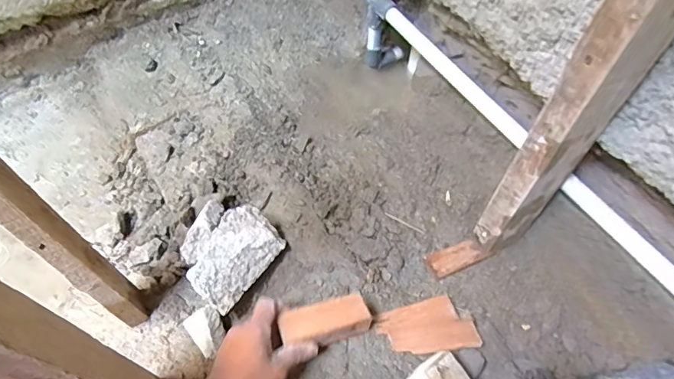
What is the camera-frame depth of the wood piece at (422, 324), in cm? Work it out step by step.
Edge pixels: (376, 332), (472, 319)
Actual size parallel to the image plane ≈ 12.9 cm
Size in pixels = √((472 - 376)² + (332 - 319)²) = 97 px
Focal length ≈ 450 px
Distance = focal length · actual size / size in pixels = 450 · 12.9 / 97 = 59.8 cm
